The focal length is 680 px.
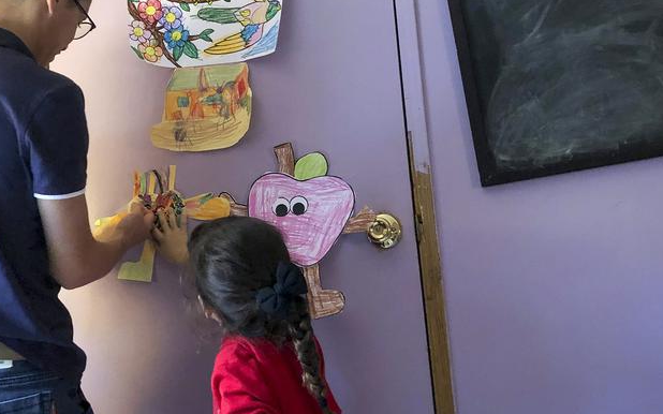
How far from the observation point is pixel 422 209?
1237 mm

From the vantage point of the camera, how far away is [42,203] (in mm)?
908

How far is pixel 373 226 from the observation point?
4.05 ft

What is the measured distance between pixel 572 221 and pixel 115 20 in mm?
961

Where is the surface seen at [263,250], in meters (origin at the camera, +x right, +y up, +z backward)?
(-0.11, -0.07, -1.05)

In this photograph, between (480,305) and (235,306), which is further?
(480,305)

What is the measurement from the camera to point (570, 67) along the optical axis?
1.20m

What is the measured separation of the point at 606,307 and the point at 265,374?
59 centimetres

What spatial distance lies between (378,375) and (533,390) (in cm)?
26

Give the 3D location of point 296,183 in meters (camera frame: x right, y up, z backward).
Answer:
(-0.07, 0.04, -1.27)

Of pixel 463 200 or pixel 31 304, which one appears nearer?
pixel 31 304

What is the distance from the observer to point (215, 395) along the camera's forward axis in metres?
1.02

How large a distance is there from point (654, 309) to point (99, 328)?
1.01 metres

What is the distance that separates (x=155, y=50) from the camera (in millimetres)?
1325

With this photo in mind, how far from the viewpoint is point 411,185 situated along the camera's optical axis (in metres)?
1.24

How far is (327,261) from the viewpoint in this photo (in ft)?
4.11

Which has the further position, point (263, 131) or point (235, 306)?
point (263, 131)

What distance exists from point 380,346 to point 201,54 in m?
0.65

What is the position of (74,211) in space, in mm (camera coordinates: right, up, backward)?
(-357, -7, -925)

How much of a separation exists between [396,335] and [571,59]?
0.56m

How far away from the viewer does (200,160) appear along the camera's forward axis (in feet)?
4.30
